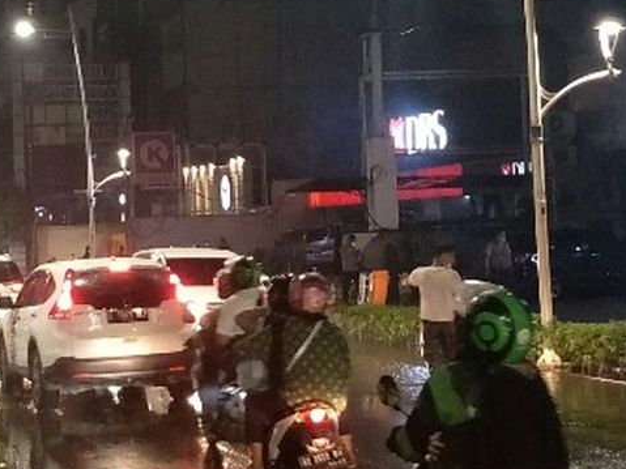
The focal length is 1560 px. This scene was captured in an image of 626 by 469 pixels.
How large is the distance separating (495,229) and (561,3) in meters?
16.9

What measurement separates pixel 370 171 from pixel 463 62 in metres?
17.9

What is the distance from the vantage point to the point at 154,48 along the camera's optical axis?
6708 cm

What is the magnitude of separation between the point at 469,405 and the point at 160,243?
4773cm

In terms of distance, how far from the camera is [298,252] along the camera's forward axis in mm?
45379

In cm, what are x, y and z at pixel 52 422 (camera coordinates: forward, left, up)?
(1658, 279, -202)

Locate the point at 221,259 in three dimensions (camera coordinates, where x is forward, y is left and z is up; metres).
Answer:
(23.36, 1.37, -0.37)

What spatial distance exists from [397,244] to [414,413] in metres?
33.7

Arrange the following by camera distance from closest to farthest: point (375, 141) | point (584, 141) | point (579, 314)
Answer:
point (579, 314), point (375, 141), point (584, 141)

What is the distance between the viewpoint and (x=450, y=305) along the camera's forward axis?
732 inches

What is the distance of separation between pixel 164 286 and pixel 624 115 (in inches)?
1317

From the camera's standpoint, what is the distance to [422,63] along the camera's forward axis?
187ft

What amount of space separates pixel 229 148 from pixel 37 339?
139 ft

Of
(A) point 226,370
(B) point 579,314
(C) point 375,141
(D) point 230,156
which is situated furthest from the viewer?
(D) point 230,156

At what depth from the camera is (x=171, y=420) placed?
16.9 m

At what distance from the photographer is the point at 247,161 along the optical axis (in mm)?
58310

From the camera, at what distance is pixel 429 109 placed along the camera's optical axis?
54.7m

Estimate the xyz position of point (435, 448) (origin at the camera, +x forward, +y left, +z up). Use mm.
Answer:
(6735, -521, -915)

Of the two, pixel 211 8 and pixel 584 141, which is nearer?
pixel 584 141

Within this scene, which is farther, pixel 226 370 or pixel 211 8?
pixel 211 8

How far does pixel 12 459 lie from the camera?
1414cm

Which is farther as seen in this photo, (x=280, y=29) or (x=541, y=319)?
(x=280, y=29)

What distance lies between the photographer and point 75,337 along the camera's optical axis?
16.7 meters
